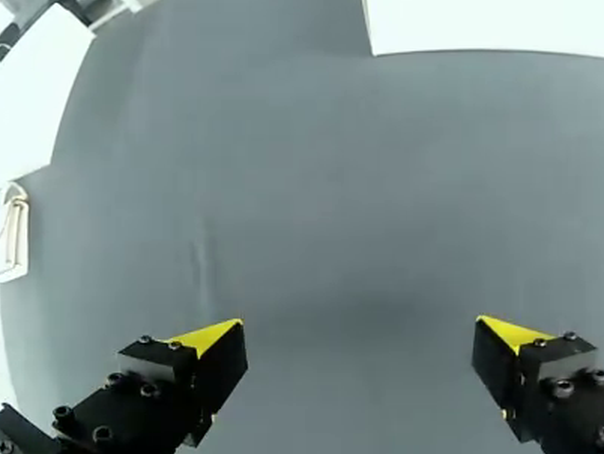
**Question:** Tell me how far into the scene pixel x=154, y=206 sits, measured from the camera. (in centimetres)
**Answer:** 34.8 centimetres

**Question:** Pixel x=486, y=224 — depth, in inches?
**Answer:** 9.6 inches

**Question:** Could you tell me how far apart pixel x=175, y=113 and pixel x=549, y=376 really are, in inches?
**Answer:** 16.8 inches

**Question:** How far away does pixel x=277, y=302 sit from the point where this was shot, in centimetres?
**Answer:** 28.5 centimetres

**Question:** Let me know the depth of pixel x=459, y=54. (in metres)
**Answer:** 0.278 metres

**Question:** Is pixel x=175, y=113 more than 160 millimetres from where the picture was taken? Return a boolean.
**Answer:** true

